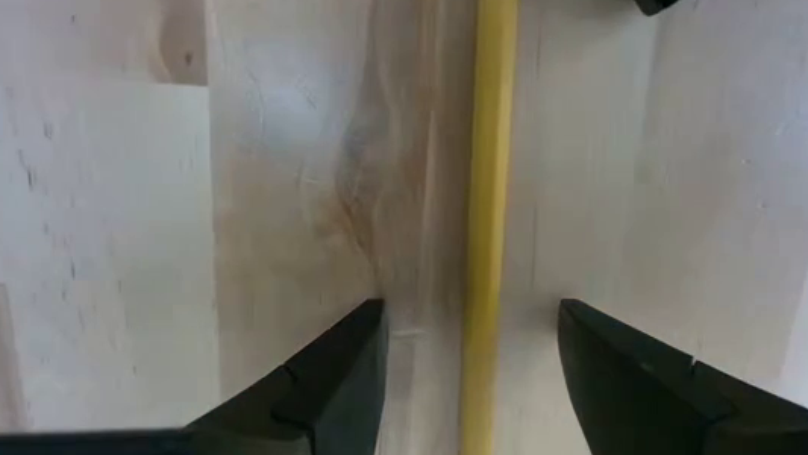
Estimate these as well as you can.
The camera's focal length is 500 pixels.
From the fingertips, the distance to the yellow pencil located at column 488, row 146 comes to 3.8 centimeters.
